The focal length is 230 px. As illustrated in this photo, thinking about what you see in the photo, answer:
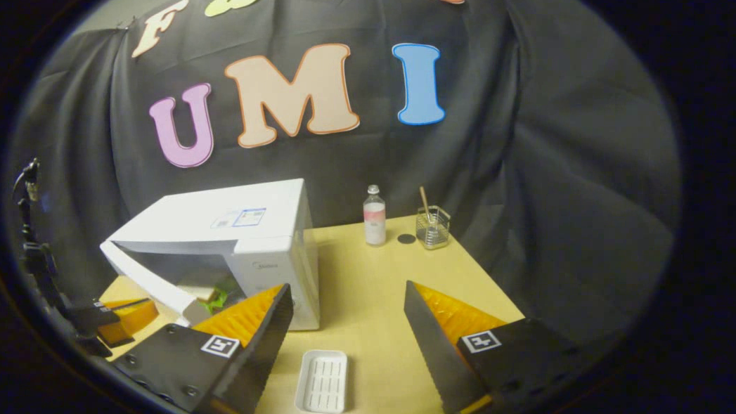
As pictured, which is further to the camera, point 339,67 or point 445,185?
point 445,185

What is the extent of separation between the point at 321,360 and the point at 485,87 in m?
0.93

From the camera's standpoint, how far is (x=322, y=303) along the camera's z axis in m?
0.45

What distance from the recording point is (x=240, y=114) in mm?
525

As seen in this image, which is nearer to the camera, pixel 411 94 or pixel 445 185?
pixel 411 94

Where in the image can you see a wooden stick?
(425, 201)

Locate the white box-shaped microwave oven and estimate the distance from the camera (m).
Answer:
(226, 230), 0.291 m

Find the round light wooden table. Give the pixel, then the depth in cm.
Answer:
(380,287), 49.4 cm

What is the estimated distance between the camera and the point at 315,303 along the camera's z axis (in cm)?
37.7

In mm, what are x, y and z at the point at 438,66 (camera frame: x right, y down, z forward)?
(232, -481, 542)

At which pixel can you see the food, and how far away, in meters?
(208, 294), 0.330 meters

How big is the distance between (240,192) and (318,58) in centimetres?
45.5

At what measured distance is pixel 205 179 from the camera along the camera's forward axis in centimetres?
60.2

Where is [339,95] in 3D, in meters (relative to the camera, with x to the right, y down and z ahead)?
(-0.071, -0.347, 0.550)

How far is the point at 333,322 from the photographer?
1.290 feet

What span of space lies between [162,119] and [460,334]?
92.2 centimetres

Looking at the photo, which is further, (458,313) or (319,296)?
(319,296)

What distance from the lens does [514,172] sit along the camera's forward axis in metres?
0.75

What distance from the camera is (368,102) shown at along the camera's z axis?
22.70 inches

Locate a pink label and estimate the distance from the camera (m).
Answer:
(375, 216), 0.606 m

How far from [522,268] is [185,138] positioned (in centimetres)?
144.6

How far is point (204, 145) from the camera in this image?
55.0 centimetres
